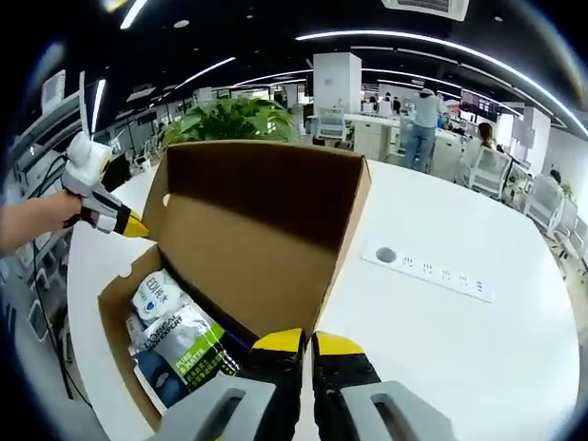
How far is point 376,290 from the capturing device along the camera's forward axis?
287mm

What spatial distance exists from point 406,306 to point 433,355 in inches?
3.68

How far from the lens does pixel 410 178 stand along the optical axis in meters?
0.672

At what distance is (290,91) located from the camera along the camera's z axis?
5.046 metres

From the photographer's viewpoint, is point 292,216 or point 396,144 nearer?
point 292,216

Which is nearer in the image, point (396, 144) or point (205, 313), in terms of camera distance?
point (205, 313)

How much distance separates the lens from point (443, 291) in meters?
0.260

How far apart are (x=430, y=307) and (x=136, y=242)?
70.2cm

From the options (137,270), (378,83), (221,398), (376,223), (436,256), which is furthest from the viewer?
(378,83)

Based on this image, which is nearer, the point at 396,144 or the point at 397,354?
the point at 397,354

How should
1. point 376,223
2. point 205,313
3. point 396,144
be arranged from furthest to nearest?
point 396,144, point 376,223, point 205,313

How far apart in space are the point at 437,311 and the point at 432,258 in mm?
126

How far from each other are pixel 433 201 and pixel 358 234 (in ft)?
1.070

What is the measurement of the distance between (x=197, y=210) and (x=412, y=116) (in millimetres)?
2620

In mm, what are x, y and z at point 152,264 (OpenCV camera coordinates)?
(-243, 69, 276)

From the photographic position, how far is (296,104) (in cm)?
512.5

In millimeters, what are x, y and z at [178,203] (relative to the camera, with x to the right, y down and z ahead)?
(-180, -29, 276)

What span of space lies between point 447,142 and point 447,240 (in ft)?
8.649

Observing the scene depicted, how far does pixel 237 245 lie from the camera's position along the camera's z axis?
0.664 feet

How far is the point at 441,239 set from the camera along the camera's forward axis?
37.2 centimetres

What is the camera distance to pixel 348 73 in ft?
12.550

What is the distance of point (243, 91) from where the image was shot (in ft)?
17.209

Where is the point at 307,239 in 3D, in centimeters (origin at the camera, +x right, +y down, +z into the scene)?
(1.2, 1.6, 16.7)
